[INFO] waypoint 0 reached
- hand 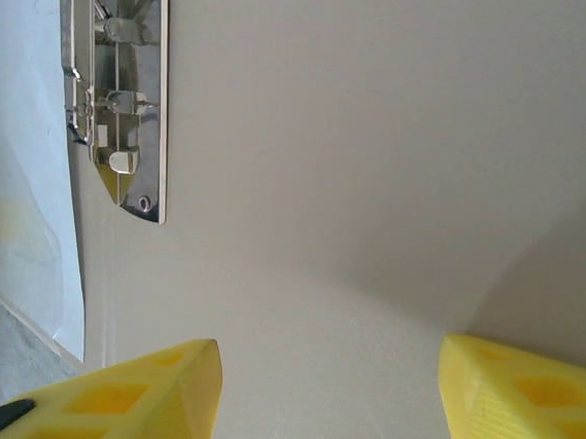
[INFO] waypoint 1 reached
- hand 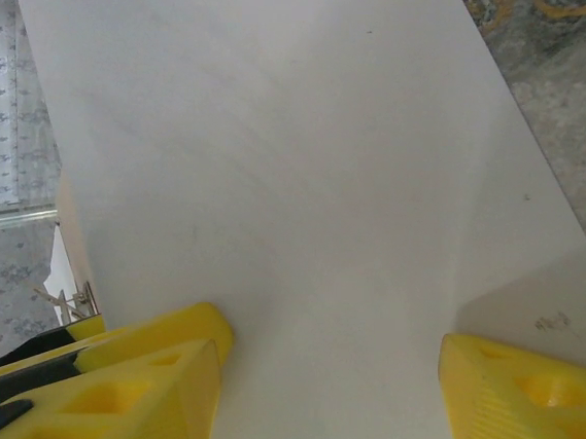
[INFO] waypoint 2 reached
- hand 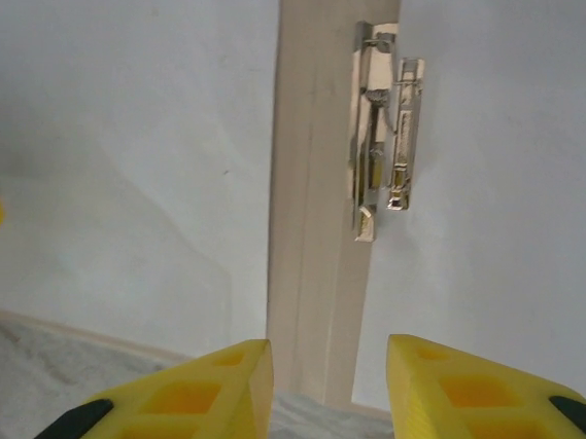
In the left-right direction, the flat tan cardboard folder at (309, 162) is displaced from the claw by one centimetre to the left.
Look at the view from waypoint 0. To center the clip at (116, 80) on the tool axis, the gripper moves eight centimetres to the left and five centimetres up.
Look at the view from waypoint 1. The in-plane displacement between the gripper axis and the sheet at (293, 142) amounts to one centimetre to the left and four centimetres up.
